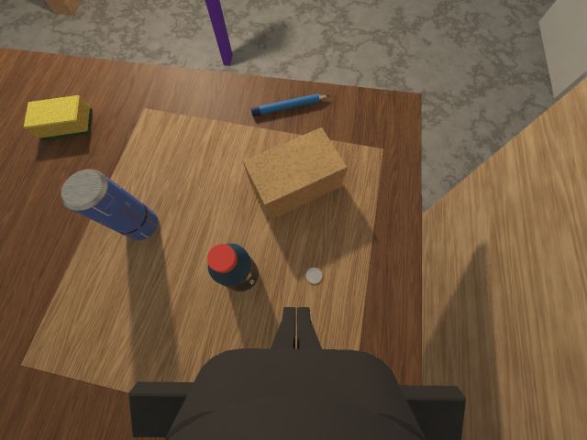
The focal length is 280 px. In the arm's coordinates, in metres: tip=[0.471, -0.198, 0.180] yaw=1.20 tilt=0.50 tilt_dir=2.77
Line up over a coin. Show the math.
Coin: at (314, 275)
Going straight down, the gripper lands at: (296, 320)
Offset right in the picture ≈ 0.025 m
Offset up in the picture ≈ 0.063 m
Picture right, in the arm's axes = (cos(yaw), sin(yaw)) = (cos(1.20), sin(1.20)) = (0.362, 0.932)
Picture up, in the arm's axes = (-sin(yaw), cos(yaw)) = (-0.932, 0.362)
Move = offset right × picture right + offset up × picture up = 0.025 × (0.362, 0.932) + 0.063 × (-0.932, 0.362) = (-0.050, 0.046) m
Target = tip + move = (0.471, -0.198) + (-0.050, 0.046) = (0.421, -0.152) m
Distance to move = √((-0.050)² + 0.046²) = 0.068 m
Lined up already (within 0.02 m)? 0.068 ≥ 0.02, so no
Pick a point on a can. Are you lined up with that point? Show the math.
Can: at (108, 204)
Going straight down, the gripper lands at: (296, 320)
Offset right in the picture ≈ -0.224 m
Offset up in the picture ≈ 0.126 m
Picture right, in the arm's axes = (cos(yaw), sin(yaw)) = (cos(1.20), sin(1.20)) = (0.362, 0.932)
Picture up, in the arm's axes = (-sin(yaw), cos(yaw)) = (-0.932, 0.362)
Move = offset right × picture right + offset up × picture up = -0.224 × (0.362, 0.932) + 0.126 × (-0.932, 0.362) = (-0.199, -0.163) m
Target = tip + move = (0.471, -0.198) + (-0.199, -0.163) = (0.272, -0.361) m
Distance to move = √((-0.199)² + (-0.163)²) = 0.257 m
Lined up (within 0.02 m)? 0.257 ≥ 0.02, so no
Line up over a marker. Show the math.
Marker: at (287, 104)
Going straight down, the gripper lands at: (296, 320)
Offset right in the picture ≈ -0.021 m
Offset up in the picture ≈ 0.368 m
Picture right, in the arm's axes = (cos(yaw), sin(yaw)) = (cos(1.20), sin(1.20)) = (0.362, 0.932)
Picture up, in the arm's axes = (-sin(yaw), cos(yaw)) = (-0.932, 0.362)
Move = offset right × picture right + offset up × picture up = -0.021 × (0.362, 0.932) + 0.368 × (-0.932, 0.362) = (-0.351, 0.114) m
Target = tip + move = (0.471, -0.198) + (-0.351, 0.114) = (0.120, -0.084) m
Distance to move = √((-0.351)² + 0.114²) = 0.369 m
Lined up already (within 0.02 m)? 0.369 ≥ 0.02, so no
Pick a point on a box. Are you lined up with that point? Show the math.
Box: at (295, 172)
Going straight down, the gripper lands at: (296, 320)
Offset right in the picture ≈ -0.003 m
Offset up in the picture ≈ 0.199 m
Picture right, in the arm's axes = (cos(yaw), sin(yaw)) = (cos(1.20), sin(1.20)) = (0.362, 0.932)
Picture up, in the arm's axes = (-sin(yaw), cos(yaw)) = (-0.932, 0.362)
Move = offset right × picture right + offset up × picture up = -0.003 × (0.362, 0.932) + 0.199 × (-0.932, 0.362) = (-0.187, 0.069) m
Target = tip + move = (0.471, -0.198) + (-0.187, 0.069) = (0.284, -0.129) m
Distance to move = √((-0.187)² + 0.069²) = 0.199 m
Lined up (within 0.02 m)? 0.199 ≥ 0.02, so no
